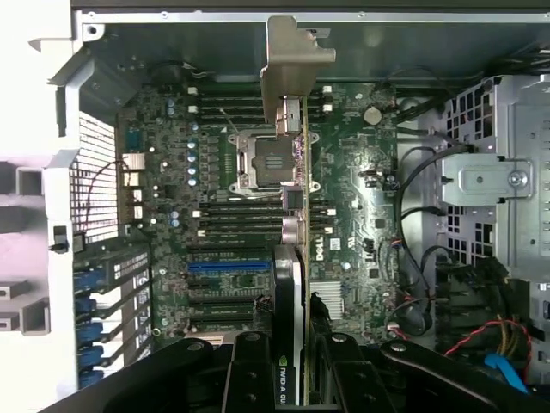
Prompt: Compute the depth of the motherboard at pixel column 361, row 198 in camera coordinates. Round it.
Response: 39 centimeters

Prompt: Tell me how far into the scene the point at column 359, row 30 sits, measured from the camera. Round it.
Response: 26 centimeters

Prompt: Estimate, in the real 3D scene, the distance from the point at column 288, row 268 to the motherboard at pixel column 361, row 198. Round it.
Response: 27 centimeters

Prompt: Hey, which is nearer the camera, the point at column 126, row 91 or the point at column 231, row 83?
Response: the point at column 126, row 91

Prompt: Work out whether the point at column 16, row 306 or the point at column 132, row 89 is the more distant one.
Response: the point at column 16, row 306

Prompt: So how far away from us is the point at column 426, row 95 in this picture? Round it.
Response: 40 centimeters

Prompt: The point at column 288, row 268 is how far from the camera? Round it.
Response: 14 centimeters

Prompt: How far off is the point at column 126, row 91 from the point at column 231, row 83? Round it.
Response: 12 centimeters

